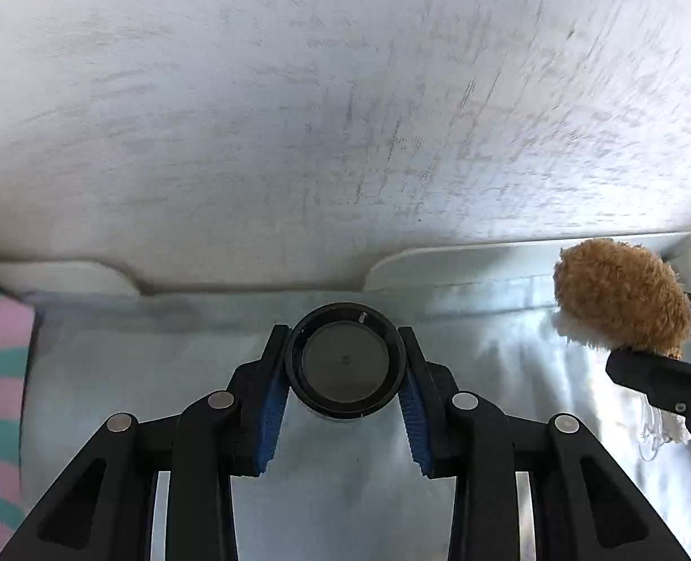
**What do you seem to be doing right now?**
I seem to be gripping a round black object to pick it up or put it down.

**Which sits further from the lens, the surface at x=264, y=367 or the surface at x=199, y=442?**
surface at x=264, y=367

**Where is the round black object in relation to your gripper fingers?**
It is between the tips of the two gripper fingers.

**Give me the depth of the small black-capped jar seen at x=344, y=358. I need it in metres. Digits only.**
0.109

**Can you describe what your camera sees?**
Two black gripper fingers with blue inner pads hold a round black object above a pale cloth, with a fuzzy brown item at the right, a pink and teal striped edge at the left, and a scuffed whitish surface across the top.

**For this image, is the surface at x=220, y=425 less than 0.13 metres away from the camera? Yes or no?**
Yes

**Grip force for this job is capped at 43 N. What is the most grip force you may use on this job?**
43 N

